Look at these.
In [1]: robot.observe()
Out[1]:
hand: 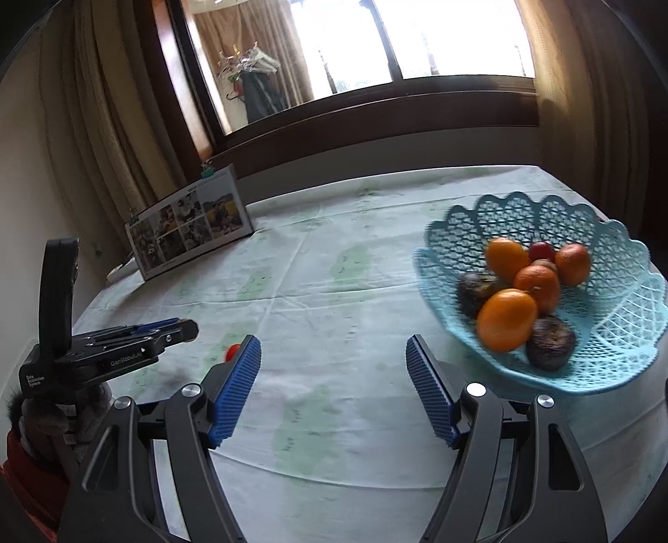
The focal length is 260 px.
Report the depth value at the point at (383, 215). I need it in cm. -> 37
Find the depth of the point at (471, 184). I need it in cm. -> 38
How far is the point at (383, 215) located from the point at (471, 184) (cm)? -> 18
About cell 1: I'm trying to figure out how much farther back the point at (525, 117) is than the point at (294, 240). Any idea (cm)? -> 12
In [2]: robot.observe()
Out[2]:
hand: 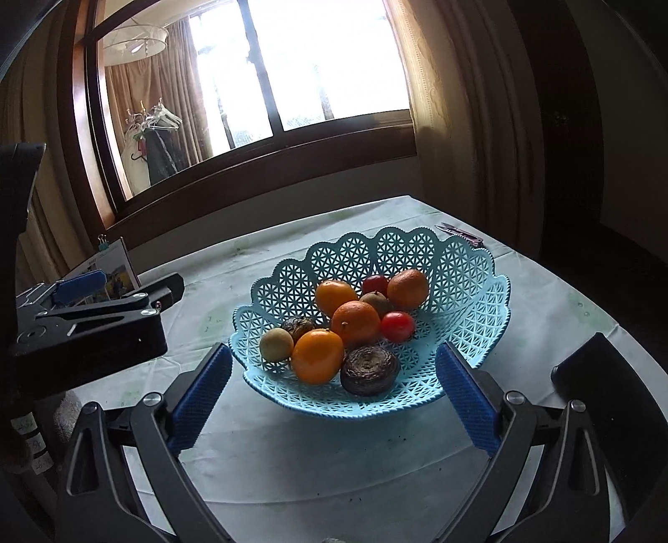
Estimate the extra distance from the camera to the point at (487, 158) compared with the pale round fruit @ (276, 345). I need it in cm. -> 45
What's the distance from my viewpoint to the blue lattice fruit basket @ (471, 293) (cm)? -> 19
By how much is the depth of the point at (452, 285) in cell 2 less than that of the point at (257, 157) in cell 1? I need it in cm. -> 55
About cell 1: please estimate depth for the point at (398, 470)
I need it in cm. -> 11
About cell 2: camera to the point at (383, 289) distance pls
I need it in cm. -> 24
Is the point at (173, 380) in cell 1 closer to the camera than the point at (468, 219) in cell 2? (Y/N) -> Y.
